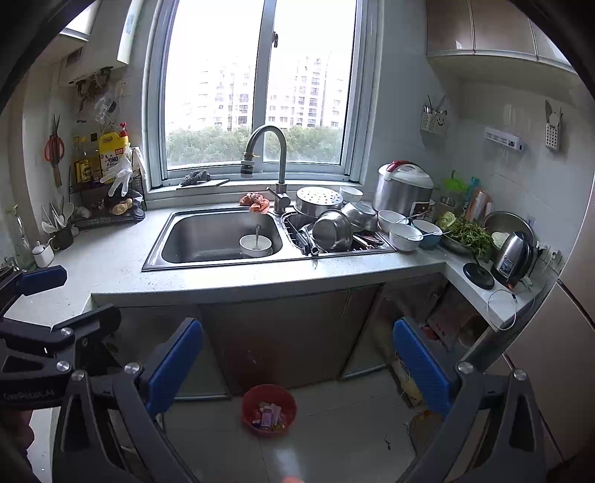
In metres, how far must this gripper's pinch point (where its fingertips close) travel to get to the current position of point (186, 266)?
0.507

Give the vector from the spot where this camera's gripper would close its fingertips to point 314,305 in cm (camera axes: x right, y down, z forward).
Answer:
(4.0, 11.2, 50.8)

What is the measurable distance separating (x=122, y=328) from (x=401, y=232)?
935 millimetres

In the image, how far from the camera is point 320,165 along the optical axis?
111.6 centimetres

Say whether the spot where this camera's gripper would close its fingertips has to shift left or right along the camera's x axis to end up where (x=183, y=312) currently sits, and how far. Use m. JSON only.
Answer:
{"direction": "left", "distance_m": 0.301}

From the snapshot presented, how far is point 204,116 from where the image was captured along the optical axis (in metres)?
0.823

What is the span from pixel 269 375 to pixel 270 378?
0.108 feet

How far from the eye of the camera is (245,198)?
904mm

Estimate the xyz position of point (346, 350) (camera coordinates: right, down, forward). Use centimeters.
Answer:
(19.0, 39.7, 85.6)

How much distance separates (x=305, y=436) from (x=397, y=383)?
56.9cm

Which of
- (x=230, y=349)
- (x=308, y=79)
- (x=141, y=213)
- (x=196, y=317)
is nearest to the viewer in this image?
(x=196, y=317)

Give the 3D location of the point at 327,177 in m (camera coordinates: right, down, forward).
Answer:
(0.143, -0.389, 1.102)

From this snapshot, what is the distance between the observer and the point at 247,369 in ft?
2.500

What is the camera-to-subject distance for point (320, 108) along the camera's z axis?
0.964 m

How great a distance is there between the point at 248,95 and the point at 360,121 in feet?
1.798

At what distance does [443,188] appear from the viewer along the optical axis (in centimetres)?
102.4

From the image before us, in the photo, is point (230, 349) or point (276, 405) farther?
point (276, 405)

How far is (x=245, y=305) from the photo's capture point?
56.9 centimetres

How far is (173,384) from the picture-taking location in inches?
2.77

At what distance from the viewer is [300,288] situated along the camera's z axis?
0.553 meters

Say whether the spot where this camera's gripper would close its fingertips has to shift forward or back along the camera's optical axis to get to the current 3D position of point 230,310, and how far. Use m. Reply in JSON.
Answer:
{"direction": "forward", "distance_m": 0.437}

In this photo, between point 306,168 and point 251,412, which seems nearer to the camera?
point 251,412

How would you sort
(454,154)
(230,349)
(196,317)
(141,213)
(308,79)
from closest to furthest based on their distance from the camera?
(196,317) → (230,349) → (141,213) → (308,79) → (454,154)

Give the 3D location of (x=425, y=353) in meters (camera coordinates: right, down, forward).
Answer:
(0.051, 0.040, 0.076)

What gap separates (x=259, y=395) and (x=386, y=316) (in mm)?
598

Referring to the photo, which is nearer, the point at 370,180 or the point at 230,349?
the point at 230,349

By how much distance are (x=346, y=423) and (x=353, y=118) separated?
4.851 ft
